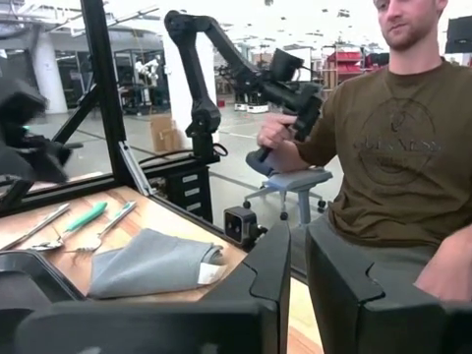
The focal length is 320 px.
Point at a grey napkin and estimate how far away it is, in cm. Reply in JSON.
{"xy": [152, 266], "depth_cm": 40.6}
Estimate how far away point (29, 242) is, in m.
0.522
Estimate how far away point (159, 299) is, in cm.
38.5
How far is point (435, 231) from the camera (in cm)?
61.3
